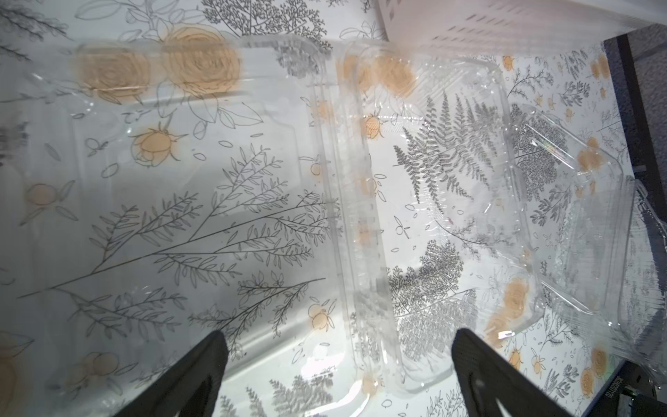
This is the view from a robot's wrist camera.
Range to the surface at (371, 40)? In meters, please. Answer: 0.190 m.
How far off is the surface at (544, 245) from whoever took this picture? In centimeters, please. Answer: 26.7 cm.
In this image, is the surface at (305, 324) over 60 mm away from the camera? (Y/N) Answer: Y.
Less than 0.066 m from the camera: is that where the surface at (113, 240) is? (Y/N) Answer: N.
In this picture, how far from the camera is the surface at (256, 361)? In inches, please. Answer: 5.3 in.
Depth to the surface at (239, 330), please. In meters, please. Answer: 0.131 m.
